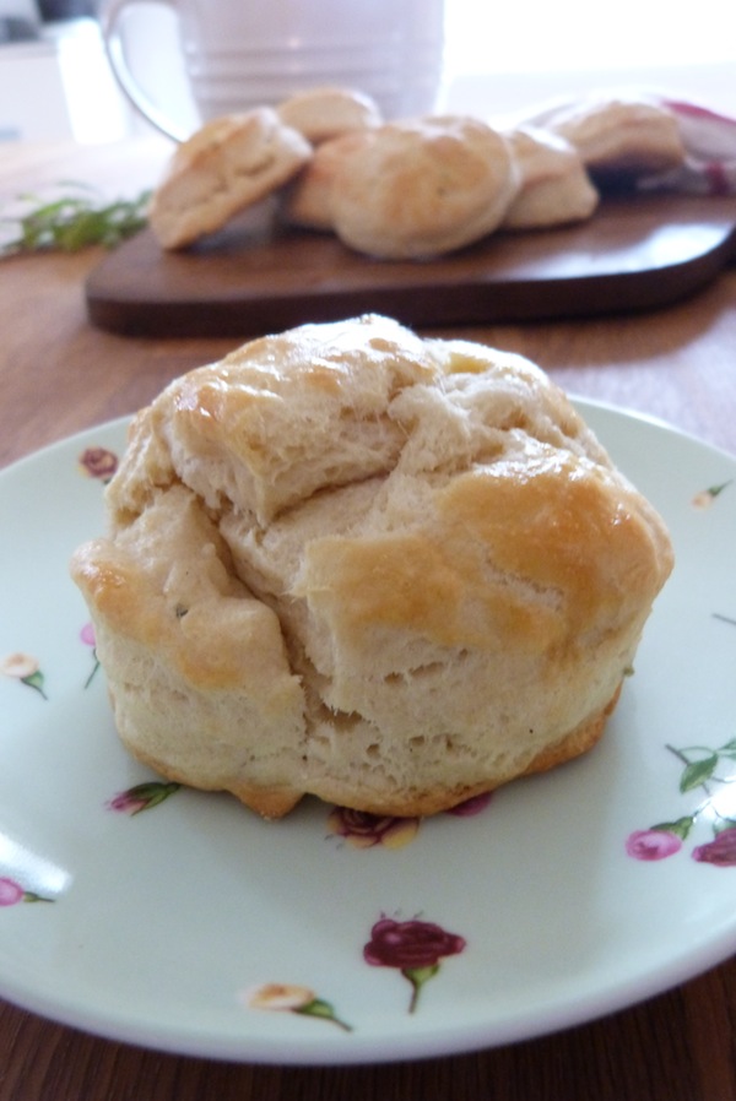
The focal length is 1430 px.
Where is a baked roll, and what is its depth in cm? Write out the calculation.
Pixel: (366, 575)
Opposite edges: (81, 590), (670, 556)
Size in pixels = sqrt((670 - 81)^2 + (590 - 556)^2) = 590 px
Actual size: about 7.2 cm
Distance from the camera = focal length * actual size / size in pixels = 1430 * 7.2 / 590 = 17.5 cm
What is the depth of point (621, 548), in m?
0.173
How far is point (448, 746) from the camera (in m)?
0.174
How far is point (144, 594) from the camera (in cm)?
17.5
